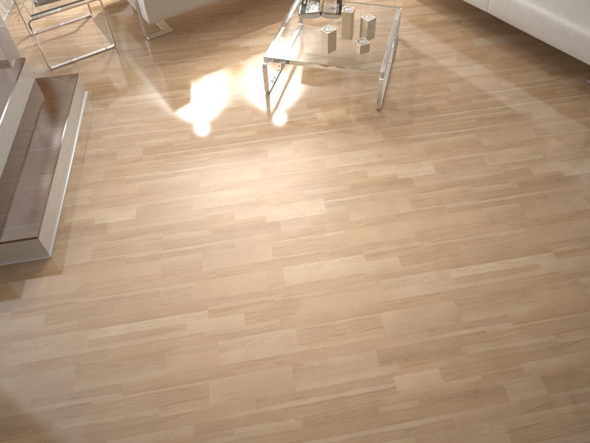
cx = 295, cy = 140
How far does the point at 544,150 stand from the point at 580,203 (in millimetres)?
357

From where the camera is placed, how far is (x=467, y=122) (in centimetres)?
282

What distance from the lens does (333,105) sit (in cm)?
296

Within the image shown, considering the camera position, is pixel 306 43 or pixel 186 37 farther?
pixel 186 37

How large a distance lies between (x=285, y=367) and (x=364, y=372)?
293 mm

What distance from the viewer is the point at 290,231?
7.64ft

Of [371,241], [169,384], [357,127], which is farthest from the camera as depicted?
[357,127]

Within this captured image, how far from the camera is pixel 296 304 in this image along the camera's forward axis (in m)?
2.07

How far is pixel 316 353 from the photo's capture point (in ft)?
6.31

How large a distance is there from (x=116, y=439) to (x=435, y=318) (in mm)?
1246

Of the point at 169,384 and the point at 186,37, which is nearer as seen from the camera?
the point at 169,384

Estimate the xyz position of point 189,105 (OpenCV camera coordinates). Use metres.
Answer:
(-0.63, -0.21, 3.01)

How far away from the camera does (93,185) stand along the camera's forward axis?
8.47ft

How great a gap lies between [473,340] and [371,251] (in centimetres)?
53

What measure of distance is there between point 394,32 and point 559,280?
1.63 metres

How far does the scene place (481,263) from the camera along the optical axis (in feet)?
7.13

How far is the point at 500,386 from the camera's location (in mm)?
1810

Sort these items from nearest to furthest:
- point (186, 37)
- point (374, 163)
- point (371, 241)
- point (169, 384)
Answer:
1. point (169, 384)
2. point (371, 241)
3. point (374, 163)
4. point (186, 37)

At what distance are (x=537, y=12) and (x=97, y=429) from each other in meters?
3.00

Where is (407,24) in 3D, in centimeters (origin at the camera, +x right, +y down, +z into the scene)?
(79, -82, 357)

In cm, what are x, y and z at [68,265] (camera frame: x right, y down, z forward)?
(-101, 56, 224)

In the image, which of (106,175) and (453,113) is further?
(453,113)

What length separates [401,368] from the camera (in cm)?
187
